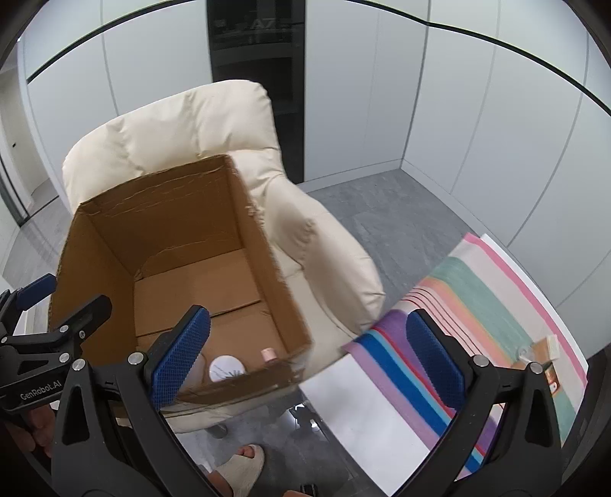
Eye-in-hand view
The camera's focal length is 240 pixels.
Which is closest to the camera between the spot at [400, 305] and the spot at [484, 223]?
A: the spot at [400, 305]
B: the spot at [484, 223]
A: the spot at [400, 305]
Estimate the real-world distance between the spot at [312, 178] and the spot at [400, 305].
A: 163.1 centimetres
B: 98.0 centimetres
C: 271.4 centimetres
B: 98.0 centimetres
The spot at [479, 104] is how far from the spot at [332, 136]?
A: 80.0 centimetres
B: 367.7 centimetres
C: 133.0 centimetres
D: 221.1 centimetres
A: 80.0 centimetres
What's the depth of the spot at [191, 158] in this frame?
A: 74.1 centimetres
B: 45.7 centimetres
B: 45.7 centimetres
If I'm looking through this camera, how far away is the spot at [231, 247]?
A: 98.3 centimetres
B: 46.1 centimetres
B: 46.1 centimetres
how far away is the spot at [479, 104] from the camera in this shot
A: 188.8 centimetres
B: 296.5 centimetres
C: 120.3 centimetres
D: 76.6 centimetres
D: 76.6 centimetres
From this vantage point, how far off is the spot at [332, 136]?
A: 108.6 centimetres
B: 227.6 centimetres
A: 108.6 centimetres
